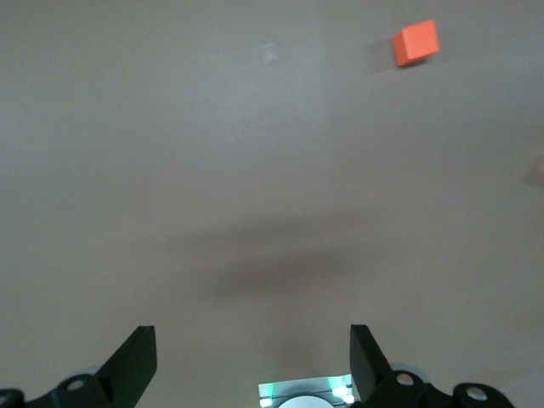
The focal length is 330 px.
distance to the spot at column 25, row 141 minus distance to the spot at column 88, row 388 (cm): 48.0
direct distance the spot at column 302, row 243–the spot at column 69, row 258 (cm): 44.6
the spot at column 390, row 137 distance from the spot at column 25, row 141 (cm): 65.3
camera depth of the spot at column 267, row 139 (cm): 58.8
distance camera to the spot at column 491, row 46 (cm): 56.4
range to the spot at column 390, row 137 (cm): 59.1
the spot at column 302, row 243 camera distance (cm): 62.6
range to the spot at column 69, row 258 (cm): 62.5
